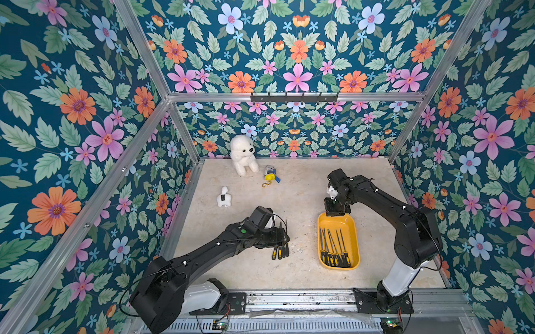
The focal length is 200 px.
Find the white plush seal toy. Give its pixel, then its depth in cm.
(242, 149), 103.1 cm
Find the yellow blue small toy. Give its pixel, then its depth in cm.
(269, 173), 109.6 cm
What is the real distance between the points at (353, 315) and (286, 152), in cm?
85.7
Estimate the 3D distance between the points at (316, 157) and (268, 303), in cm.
81.2
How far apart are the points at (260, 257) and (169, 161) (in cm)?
65.2
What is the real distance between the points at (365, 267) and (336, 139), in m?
0.677
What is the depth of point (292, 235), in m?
0.929
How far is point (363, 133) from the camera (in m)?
1.137
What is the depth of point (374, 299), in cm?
75.2
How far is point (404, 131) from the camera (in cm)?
109.0
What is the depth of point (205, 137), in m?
1.152
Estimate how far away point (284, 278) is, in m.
0.814
